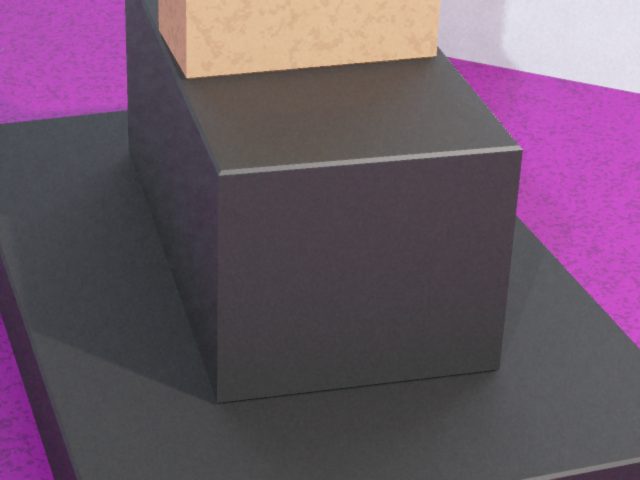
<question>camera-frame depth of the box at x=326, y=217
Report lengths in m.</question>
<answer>about 0.363 metres</answer>
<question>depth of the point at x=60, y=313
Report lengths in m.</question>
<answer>about 0.414 metres</answer>
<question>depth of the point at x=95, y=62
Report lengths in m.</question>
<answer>about 0.619 metres</answer>
